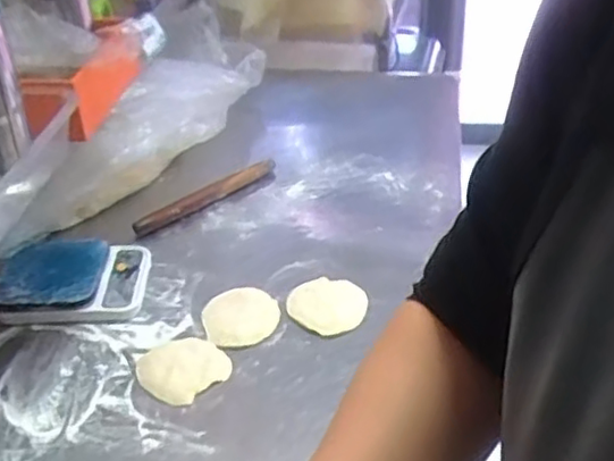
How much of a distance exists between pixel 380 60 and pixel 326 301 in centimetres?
95.6

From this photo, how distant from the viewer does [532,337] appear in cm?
28.8

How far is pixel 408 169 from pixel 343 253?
0.821ft

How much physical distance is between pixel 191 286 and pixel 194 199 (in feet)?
0.572

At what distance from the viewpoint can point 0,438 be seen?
76.1cm

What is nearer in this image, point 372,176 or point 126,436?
point 126,436

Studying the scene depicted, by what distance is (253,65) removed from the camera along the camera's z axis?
133.1 centimetres

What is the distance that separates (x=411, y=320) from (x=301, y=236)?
0.593 metres

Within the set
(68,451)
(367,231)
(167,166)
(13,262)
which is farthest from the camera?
(167,166)

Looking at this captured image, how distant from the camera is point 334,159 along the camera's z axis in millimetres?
1197

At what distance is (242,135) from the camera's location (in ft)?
4.366

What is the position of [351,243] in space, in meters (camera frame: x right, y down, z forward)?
(0.061, 0.018, 1.005)

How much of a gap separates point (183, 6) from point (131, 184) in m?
0.433

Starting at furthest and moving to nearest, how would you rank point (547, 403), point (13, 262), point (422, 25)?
point (422, 25) → point (13, 262) → point (547, 403)

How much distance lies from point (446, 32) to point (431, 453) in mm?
2514

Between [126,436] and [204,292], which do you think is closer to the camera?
[126,436]

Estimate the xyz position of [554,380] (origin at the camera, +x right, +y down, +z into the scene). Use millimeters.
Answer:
(91, 55, 270)

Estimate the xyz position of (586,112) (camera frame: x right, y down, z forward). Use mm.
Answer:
(94, -39, 246)

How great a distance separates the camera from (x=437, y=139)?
4.121 feet

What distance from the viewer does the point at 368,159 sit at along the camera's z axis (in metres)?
1.190

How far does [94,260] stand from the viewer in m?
0.947

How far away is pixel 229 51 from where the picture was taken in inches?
50.93
